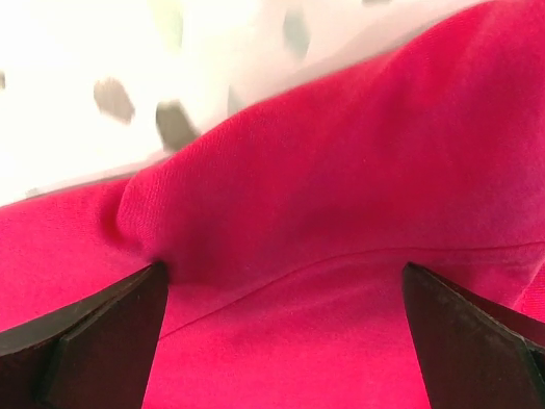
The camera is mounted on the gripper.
Seen from the camera, pixel (244, 387) lies at a depth of one hundred sixty-five millimetres.
The picture puts pixel (256, 188) at a depth of one hundred thirty millimetres.
Relative to the camera, pixel (511, 87) sits at a depth of one hundred twelve millimetres.
Pixel (265, 274) has a depth from the camera of one hundred forty millimetres.
The vector from pixel (511, 87) to pixel (344, 204) has a length of fifty-seven millimetres.
